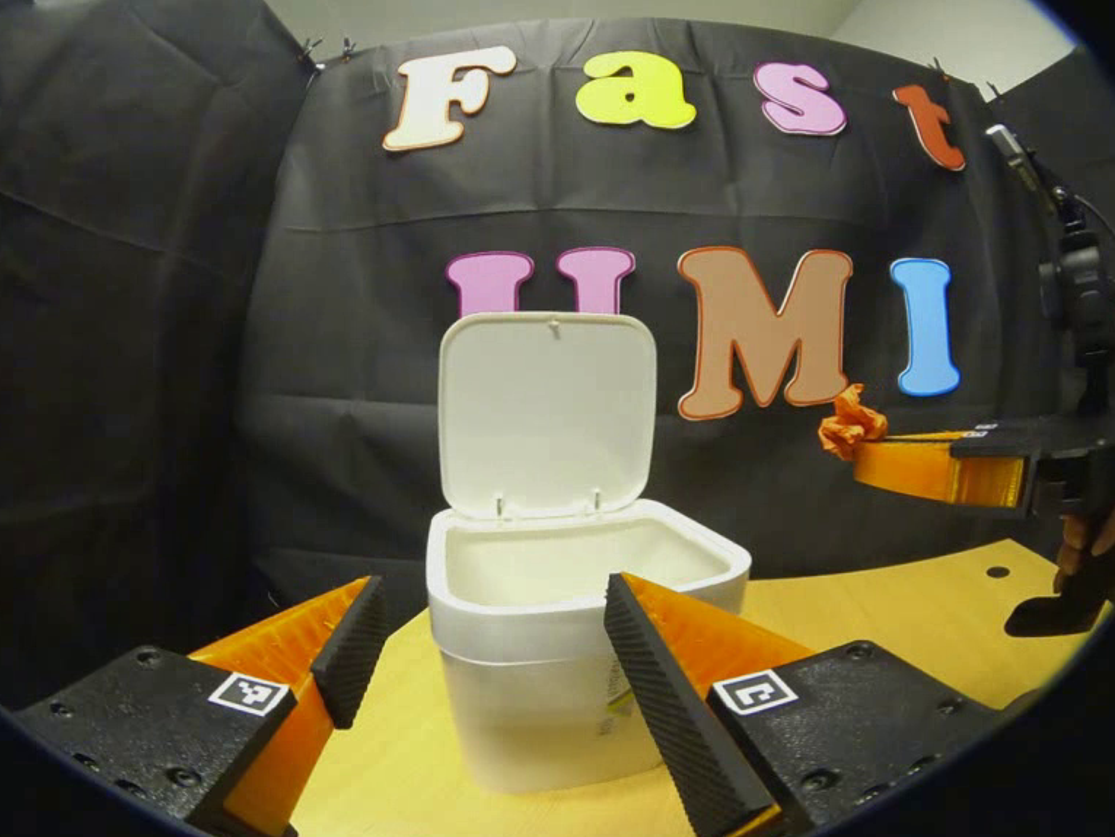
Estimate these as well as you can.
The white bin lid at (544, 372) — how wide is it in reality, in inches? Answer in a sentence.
Measured across, the white bin lid at (544, 372) comes to 7.4 inches.
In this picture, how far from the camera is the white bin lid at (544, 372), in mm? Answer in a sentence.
In this image, the depth of the white bin lid at (544, 372) is roughly 379 millimetres.
